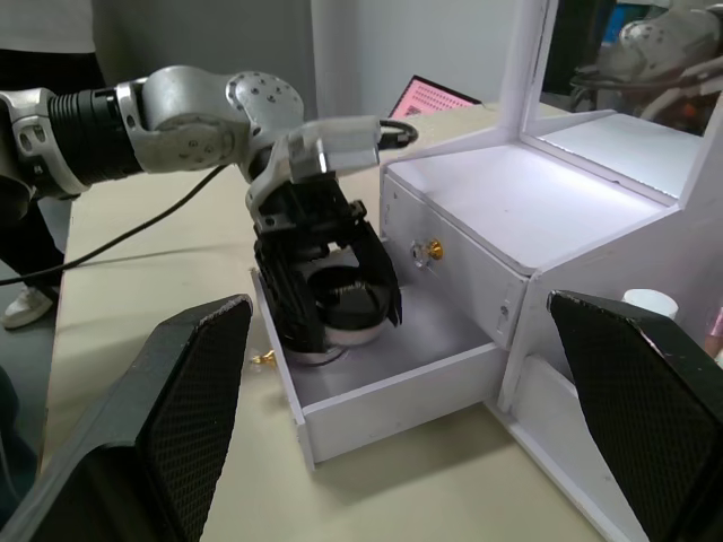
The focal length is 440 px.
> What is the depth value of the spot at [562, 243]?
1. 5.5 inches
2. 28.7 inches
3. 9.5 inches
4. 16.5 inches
3
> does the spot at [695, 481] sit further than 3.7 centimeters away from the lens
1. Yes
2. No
1
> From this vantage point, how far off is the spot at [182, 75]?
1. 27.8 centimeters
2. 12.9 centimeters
1
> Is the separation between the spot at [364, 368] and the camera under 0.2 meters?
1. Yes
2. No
2
